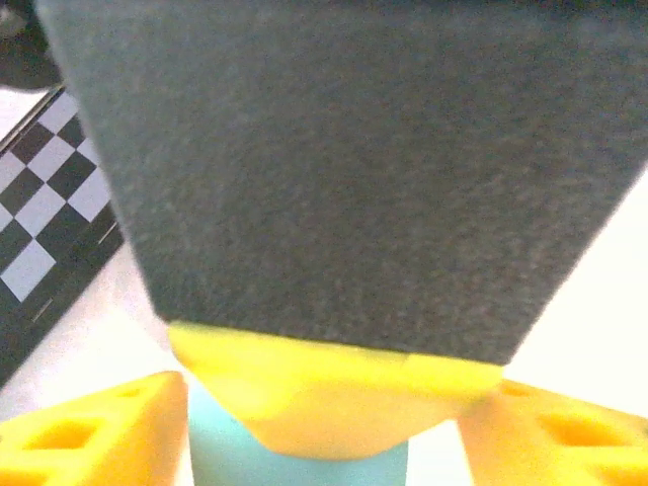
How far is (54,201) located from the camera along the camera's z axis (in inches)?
13.42

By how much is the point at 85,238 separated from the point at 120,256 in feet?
0.12

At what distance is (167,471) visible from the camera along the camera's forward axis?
0.08 meters

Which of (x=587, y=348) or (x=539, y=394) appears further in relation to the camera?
(x=587, y=348)

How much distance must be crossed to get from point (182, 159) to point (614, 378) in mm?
264

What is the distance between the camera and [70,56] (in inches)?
1.40

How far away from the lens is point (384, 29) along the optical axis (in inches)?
1.19

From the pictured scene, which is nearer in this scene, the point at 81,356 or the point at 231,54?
the point at 231,54

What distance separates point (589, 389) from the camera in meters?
0.22

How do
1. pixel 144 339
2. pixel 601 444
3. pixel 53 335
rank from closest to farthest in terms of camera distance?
pixel 601 444 < pixel 144 339 < pixel 53 335

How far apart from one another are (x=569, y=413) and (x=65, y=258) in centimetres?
34.8

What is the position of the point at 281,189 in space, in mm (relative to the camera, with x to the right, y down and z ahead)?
(-4, -5, 39)

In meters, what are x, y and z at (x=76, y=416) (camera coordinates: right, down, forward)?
(-0.041, 0.029, 0.067)

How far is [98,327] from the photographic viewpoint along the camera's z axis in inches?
12.86

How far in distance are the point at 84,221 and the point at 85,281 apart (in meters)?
0.06

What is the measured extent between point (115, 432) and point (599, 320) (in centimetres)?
25.9

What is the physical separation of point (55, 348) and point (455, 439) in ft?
1.04

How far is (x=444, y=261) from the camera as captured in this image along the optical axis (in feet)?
0.14

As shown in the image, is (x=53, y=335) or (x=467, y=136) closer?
(x=467, y=136)

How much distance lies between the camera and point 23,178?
0.36 m

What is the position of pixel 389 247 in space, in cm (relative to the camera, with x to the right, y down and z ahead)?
(0.8, 0.0, 4.3)

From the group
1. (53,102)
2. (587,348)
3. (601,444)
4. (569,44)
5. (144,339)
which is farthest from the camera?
(53,102)

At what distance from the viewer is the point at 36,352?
334 millimetres
